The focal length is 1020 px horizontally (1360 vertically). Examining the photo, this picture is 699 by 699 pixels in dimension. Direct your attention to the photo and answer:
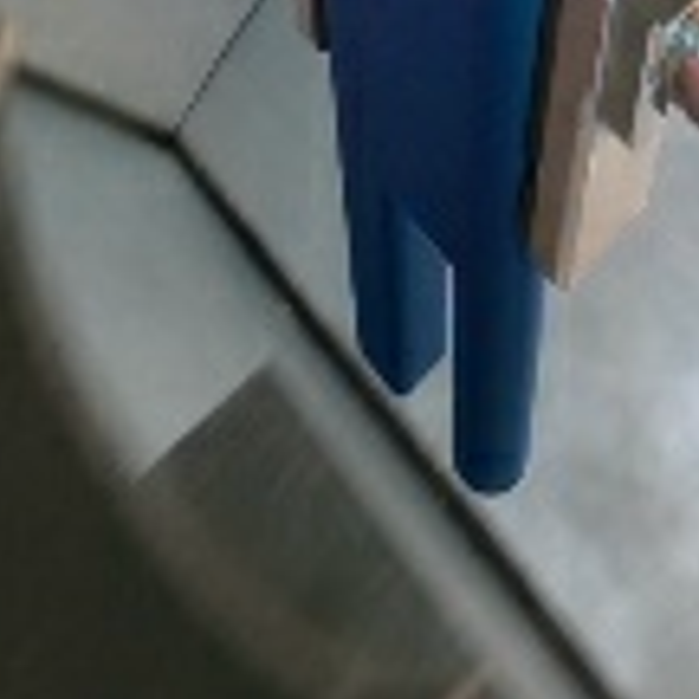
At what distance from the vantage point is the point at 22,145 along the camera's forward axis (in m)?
0.377

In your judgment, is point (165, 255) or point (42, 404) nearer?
point (42, 404)

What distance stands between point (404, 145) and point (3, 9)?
1.025 feet

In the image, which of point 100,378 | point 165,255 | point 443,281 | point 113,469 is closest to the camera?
point 113,469

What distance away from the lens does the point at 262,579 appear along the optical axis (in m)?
0.229

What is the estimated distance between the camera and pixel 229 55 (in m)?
0.503

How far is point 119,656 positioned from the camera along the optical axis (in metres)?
0.132

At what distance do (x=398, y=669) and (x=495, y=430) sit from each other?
0.067 metres

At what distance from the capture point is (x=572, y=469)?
0.365 meters

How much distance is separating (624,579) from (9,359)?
244 mm

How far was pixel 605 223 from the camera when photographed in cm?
12.6

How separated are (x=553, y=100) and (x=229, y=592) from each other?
0.058 metres

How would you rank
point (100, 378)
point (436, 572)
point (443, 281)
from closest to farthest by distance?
point (443, 281) → point (100, 378) → point (436, 572)

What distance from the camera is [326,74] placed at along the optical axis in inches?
19.20

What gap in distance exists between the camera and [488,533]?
357mm

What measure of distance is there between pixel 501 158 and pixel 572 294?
0.290 m

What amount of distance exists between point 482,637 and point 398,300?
167mm

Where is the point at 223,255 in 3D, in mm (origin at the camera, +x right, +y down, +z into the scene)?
(-52, -30, 426)

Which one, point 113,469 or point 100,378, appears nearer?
point 113,469

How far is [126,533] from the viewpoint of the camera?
13.3 cm

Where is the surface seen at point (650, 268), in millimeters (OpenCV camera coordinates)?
(124, -25, 411)

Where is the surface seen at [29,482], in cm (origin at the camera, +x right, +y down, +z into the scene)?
(-4.5, 1.4, 14.7)
